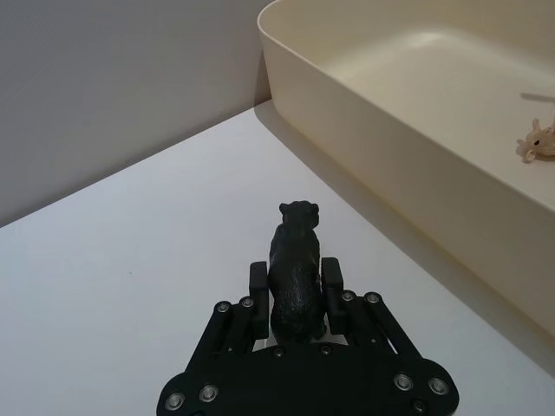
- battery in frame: No
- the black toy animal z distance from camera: 16 cm
